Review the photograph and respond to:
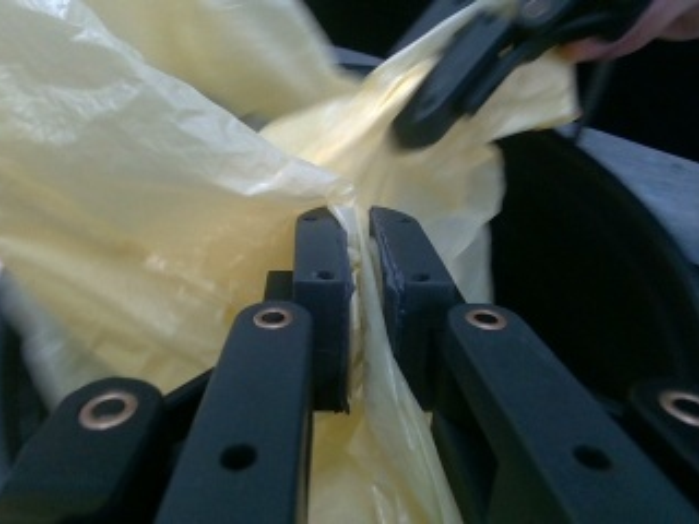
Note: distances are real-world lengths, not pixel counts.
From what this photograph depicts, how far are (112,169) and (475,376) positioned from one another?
0.113m

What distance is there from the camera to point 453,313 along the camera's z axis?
0.268 ft

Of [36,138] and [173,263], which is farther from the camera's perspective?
[173,263]

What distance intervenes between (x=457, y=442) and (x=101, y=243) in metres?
0.118

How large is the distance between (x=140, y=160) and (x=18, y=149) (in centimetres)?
3.1

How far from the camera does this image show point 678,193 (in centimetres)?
171.5

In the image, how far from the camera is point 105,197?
0.442 feet

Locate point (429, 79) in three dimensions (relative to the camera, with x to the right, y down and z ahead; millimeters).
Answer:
(21, -48, 125)

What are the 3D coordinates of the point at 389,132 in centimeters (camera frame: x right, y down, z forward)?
(1.1, -3.7, 13.4)

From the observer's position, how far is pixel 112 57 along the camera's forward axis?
128mm

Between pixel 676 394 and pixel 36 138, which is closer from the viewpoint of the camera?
pixel 676 394

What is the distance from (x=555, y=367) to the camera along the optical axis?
0.068m

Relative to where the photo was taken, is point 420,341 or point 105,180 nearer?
point 420,341

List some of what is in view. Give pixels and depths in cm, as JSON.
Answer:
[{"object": "bag", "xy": [134, 208], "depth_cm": 13.8}]

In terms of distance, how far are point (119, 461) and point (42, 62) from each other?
11.9 cm

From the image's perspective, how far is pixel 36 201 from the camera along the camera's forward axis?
0.427ft

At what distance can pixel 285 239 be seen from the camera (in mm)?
142

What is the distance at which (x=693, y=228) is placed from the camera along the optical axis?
1.645 metres
